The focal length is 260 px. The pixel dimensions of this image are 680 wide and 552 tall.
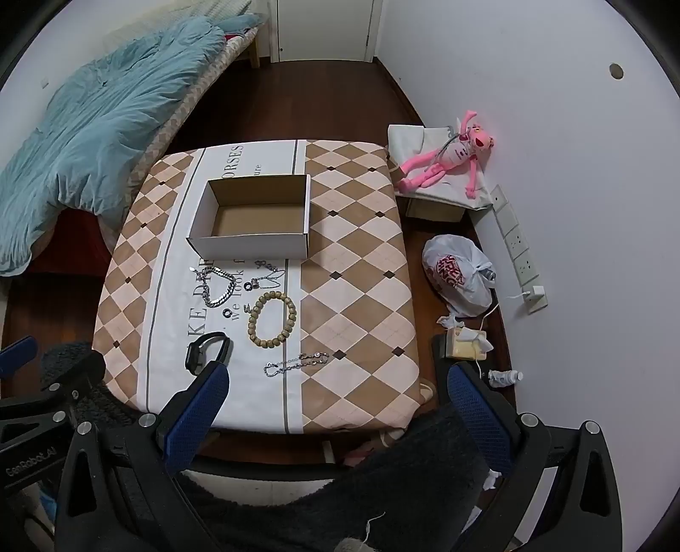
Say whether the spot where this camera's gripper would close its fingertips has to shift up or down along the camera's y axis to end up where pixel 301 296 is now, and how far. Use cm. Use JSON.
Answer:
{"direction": "up", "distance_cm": 2.6}

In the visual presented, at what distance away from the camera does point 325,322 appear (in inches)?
14.58

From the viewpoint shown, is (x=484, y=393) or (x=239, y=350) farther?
(x=239, y=350)

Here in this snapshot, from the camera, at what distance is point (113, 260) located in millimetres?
380

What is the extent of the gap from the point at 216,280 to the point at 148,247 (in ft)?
0.583

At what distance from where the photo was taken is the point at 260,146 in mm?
510

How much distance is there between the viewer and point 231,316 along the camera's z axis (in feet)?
1.192

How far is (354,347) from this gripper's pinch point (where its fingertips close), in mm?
236

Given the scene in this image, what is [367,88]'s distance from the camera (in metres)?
1.474

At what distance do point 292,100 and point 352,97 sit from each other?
39.6 centimetres

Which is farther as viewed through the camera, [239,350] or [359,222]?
[359,222]

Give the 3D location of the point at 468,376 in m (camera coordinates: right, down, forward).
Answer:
(0.051, 0.035, 0.090)

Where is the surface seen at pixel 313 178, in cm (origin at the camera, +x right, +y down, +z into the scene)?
(-4.8, -21.5, 47.6)

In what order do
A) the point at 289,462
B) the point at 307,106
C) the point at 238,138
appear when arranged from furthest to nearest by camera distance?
1. the point at 307,106
2. the point at 238,138
3. the point at 289,462

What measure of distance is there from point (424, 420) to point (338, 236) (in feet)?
1.097

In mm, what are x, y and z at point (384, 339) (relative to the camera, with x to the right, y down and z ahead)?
(66, 72, 366)

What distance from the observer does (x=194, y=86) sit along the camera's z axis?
0.678m

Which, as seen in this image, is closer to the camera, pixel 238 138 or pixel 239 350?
pixel 239 350

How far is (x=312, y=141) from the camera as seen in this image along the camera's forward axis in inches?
20.68

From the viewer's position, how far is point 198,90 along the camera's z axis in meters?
0.702

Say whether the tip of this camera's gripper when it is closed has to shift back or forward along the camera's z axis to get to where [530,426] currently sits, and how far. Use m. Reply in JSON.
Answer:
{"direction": "back", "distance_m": 0.072}

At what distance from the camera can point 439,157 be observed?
0.827 m

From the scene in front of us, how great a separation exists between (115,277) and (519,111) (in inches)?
44.24

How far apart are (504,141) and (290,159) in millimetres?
696

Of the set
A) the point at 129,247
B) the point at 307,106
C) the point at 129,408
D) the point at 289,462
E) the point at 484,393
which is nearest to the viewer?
the point at 484,393

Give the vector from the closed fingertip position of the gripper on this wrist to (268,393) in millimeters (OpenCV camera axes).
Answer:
(-95, 105, 197)

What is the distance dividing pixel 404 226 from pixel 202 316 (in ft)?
2.719
